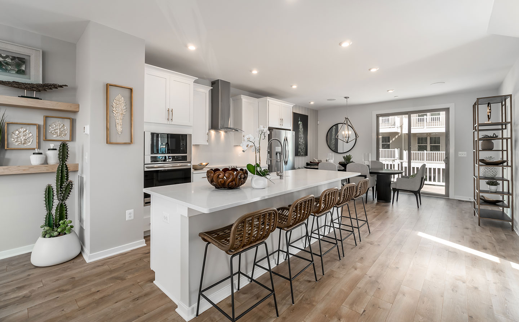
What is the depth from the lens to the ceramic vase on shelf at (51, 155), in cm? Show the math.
Opposite edges: (51, 143), (52, 164)
True span across the line of sight ≈ 24.2 cm
Apparent span = √((52 − 51)² + (164 − 143)²) = 21 px
Focal length ≈ 240 px
Distance = focal length × true span / apparent span = 240 × 24.2 / 21 = 276.6 cm
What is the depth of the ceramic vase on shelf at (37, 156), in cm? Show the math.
Opposite edges: (37, 148), (37, 165)
True span across the line of sight ≈ 18.5 cm
Apparent span = 165 − 148 = 17 px
Distance = focal length × true span / apparent span = 240 × 18.5 / 17 = 261.2 cm
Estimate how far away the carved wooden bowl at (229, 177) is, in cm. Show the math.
Opposite edges: (206, 177), (247, 177)
True span across the line of sight ≈ 35.9 cm
Apparent span = 247 − 206 = 41 px
Distance = focal length × true span / apparent span = 240 × 35.9 / 41 = 210.1 cm
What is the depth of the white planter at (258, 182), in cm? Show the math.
Opposite edges: (250, 181), (267, 181)
True span across the line of sight ≈ 14.5 cm
Apparent span = 267 − 250 = 17 px
Distance = focal length × true span / apparent span = 240 × 14.5 / 17 = 204.7 cm
